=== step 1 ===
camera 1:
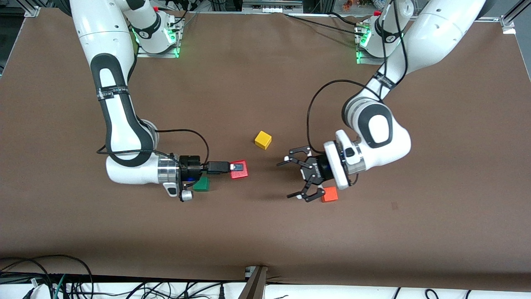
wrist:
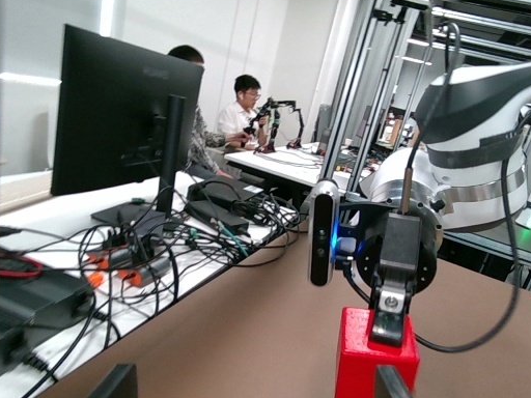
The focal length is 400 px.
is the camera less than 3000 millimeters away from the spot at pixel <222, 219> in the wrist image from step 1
yes
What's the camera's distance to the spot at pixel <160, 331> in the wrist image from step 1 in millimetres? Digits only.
639
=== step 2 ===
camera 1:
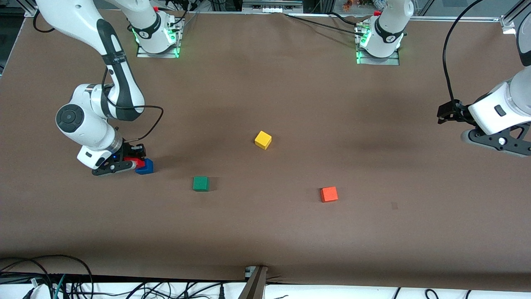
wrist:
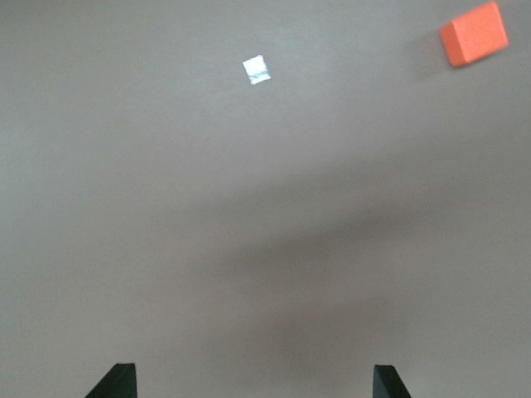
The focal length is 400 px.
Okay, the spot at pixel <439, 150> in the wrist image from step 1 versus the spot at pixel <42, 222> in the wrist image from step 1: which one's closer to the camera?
spot at pixel <439, 150> in the wrist image from step 1
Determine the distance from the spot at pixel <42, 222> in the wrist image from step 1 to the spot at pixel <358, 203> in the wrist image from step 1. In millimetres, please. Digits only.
796
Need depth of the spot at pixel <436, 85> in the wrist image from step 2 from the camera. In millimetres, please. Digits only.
510
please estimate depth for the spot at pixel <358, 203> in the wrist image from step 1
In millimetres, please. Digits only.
409
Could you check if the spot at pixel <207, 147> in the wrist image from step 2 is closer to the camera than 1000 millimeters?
yes
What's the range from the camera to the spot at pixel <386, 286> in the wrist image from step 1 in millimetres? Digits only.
343
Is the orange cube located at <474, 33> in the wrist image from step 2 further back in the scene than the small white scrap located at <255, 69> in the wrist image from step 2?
no
